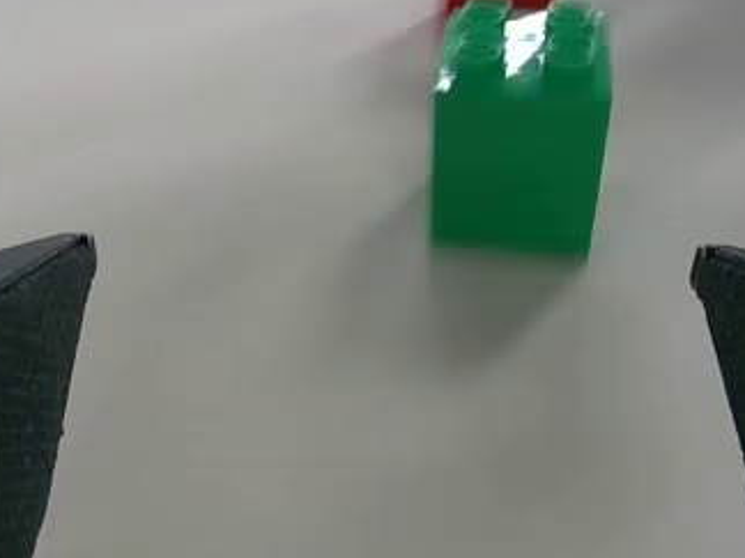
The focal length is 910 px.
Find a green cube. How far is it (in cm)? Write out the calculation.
Location: (525, 79)
Endpoints: (435, 117), (604, 131)
Apparent size = √((604 - 435)² + (131 - 117)²) = 170 px
Physical size ≈ 3.2 cm
Distance from the camera = focal length × physical size / apparent size = 910 × 3.2 / 170 = 17.1 cm
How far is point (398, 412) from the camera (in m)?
0.150
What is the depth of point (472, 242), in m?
0.186
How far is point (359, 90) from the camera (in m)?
0.243
